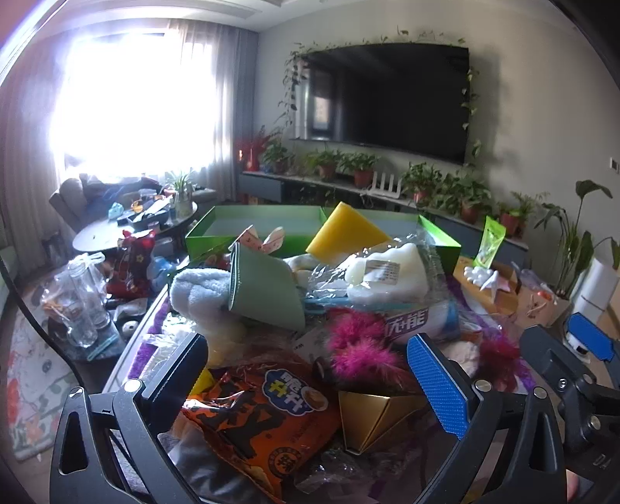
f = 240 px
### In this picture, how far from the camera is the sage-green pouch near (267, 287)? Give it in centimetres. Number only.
20.4

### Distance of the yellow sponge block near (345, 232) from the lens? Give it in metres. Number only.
0.255

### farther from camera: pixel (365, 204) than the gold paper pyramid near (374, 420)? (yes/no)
yes

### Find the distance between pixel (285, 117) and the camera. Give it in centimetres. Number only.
215.3

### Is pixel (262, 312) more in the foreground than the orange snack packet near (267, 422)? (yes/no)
no

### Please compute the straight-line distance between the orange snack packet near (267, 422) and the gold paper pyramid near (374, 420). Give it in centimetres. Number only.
7.1

